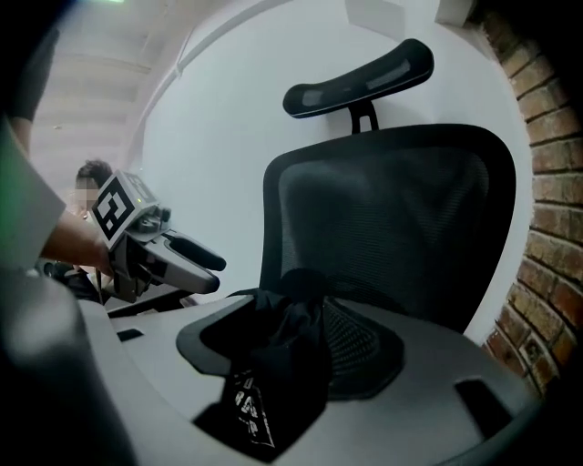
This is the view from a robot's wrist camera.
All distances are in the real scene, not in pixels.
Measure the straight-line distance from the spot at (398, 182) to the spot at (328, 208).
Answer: 14.4 cm.
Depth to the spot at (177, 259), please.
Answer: 11.9 cm.
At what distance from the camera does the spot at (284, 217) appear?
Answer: 36.4 cm.
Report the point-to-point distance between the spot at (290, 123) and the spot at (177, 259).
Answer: 46.8 cm.
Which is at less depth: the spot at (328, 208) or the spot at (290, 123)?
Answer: The spot at (328, 208).
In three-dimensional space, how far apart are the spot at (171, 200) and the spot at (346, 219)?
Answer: 111.8 cm.
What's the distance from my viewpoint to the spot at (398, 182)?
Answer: 19.6 cm.
